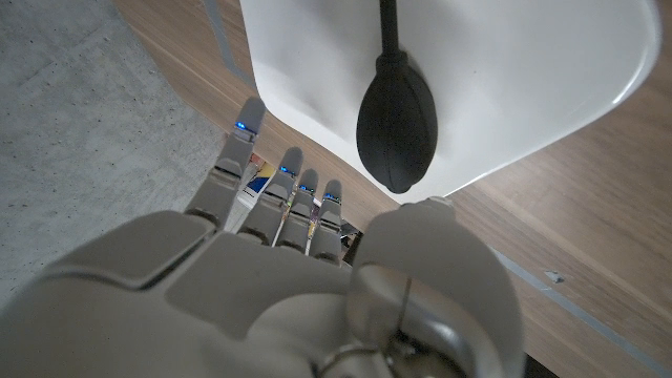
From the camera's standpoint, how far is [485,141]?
14.3 centimetres

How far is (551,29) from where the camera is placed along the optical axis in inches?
3.38

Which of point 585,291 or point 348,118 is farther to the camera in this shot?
point 585,291

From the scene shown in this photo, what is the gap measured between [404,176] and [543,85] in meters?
0.074

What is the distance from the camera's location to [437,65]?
0.422ft

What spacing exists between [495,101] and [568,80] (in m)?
0.031

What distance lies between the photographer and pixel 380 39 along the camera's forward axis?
13.5cm

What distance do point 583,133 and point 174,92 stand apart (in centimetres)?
66.0

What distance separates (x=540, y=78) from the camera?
100 millimetres

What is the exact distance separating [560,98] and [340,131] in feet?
0.503

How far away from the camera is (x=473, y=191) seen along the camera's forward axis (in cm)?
20.8

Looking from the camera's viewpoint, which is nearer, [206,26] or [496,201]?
[496,201]

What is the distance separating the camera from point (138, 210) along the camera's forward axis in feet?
2.078

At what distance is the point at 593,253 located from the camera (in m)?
0.183

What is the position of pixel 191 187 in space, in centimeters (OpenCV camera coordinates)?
(-48.2, -2.3, 80.2)

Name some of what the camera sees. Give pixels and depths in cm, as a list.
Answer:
- plate (504, 95): 11.7 cm
- black rubber air blower (397, 116): 12.8 cm

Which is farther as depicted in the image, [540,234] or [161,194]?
[161,194]

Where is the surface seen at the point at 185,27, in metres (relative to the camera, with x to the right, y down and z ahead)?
(-0.174, -0.184, 0.277)
